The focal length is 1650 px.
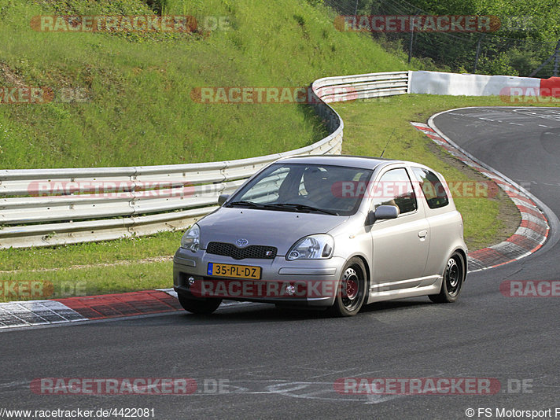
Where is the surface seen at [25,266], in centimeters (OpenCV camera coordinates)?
(-320, 71, 2071)

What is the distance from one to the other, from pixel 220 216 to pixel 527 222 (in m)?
20.2

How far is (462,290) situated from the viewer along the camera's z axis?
22.6 meters

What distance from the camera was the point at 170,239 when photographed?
2579 centimetres

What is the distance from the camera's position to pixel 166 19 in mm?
56779

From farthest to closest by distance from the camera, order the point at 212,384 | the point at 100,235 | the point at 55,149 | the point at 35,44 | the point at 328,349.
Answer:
the point at 35,44 → the point at 55,149 → the point at 100,235 → the point at 328,349 → the point at 212,384

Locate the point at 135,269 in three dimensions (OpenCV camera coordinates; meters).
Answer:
(-1.86, 0.77, 21.26)

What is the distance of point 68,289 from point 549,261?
1243 centimetres

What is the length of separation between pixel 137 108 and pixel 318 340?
2607 centimetres

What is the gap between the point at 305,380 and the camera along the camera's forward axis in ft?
37.5

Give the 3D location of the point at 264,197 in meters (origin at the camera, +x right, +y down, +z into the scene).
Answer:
(-0.16, -0.13, 17.72)

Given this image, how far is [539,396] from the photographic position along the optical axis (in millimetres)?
11160

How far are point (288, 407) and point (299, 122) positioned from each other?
42275 millimetres

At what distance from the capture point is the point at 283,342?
13.9 metres

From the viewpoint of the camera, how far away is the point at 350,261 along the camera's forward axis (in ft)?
53.1

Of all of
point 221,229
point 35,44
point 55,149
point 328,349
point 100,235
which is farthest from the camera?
point 35,44

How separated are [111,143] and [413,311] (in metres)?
17.0

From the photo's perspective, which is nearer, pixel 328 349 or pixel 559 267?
pixel 328 349

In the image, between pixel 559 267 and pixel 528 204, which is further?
pixel 528 204

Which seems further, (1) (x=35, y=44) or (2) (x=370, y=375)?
(1) (x=35, y=44)

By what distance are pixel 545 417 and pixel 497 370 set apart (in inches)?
97.2

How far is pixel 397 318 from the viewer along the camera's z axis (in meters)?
17.3

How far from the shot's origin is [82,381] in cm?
1095
